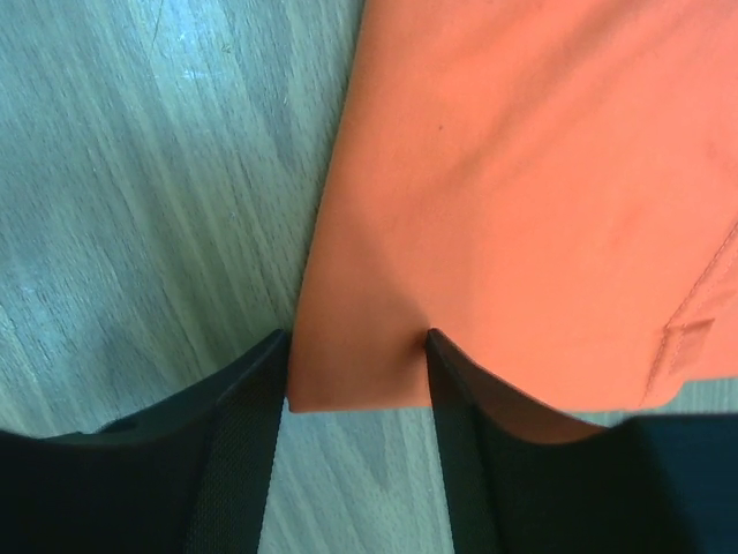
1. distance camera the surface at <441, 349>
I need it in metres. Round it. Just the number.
0.13
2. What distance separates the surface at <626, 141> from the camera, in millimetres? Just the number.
174
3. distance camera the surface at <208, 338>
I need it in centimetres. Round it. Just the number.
14
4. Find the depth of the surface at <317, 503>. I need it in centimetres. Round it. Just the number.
17
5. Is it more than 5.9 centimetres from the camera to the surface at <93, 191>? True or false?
true
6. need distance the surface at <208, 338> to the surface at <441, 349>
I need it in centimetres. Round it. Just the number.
7
